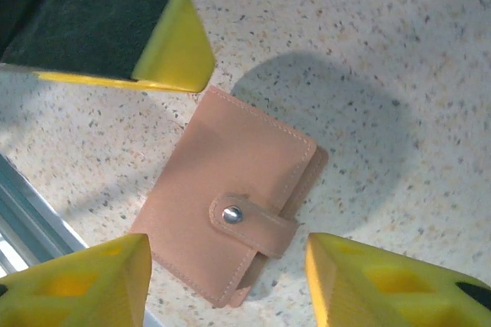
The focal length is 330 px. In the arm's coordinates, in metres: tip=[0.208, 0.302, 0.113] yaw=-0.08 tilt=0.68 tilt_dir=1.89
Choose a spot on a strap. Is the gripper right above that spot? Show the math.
Strap: pixel (255, 222)
Where the gripper would land: (274, 220)
Offset right in the picture ≈ -0.010 m
Offset up in the picture ≈ -0.002 m
Picture right, in the arm's axes = (cos(yaw), sin(yaw)) = (cos(-0.08), sin(-0.08)) = (0.997, -0.080)
Picture up, in the arm's axes = (-sin(yaw), cos(yaw)) = (0.080, 0.997)
Move = offset right × picture right + offset up × picture up = -0.010 × (0.997, -0.080) + (-0.002) × (0.080, 0.997) = (-0.010, -0.001) m
Goal = tip + move = (0.208, 0.302) + (-0.010, -0.001) = (0.198, 0.301) m
Length of the move = √((-0.010)² + (-0.001)²) = 0.010 m
Lined up (within 0.02 m)? 0.010 < 0.02, so yes
